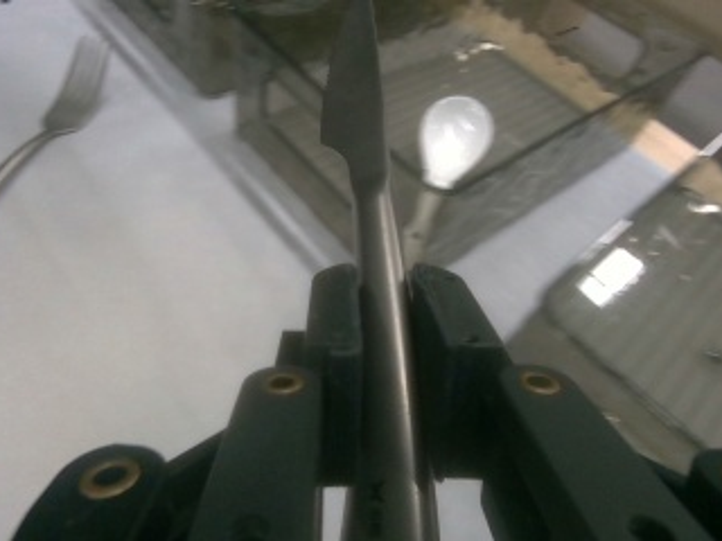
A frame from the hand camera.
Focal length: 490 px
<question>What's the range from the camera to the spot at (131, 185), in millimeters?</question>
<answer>258 millimeters</answer>
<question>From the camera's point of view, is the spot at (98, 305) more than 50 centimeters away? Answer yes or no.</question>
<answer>no</answer>
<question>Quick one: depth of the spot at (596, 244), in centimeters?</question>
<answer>30.5 centimeters</answer>
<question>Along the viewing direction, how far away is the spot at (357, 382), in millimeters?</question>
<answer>73 millimeters</answer>
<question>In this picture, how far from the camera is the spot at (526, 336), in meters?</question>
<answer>0.179 meters</answer>
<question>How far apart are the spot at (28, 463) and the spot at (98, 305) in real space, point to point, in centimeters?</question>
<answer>6.9 centimeters</answer>
